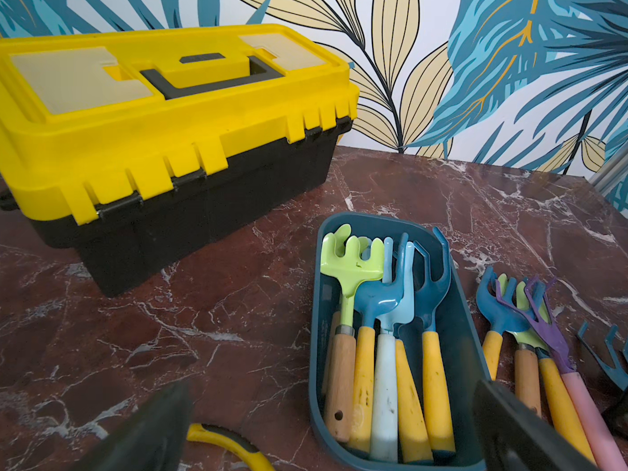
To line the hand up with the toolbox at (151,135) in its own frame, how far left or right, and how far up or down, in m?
left by 0.139, up by 0.041

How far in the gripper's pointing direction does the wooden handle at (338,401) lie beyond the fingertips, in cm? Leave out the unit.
9.8

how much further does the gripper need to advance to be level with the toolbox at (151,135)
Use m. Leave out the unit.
0.174

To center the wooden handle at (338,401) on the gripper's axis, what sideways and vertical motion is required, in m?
right by 0.006, down by 0.146

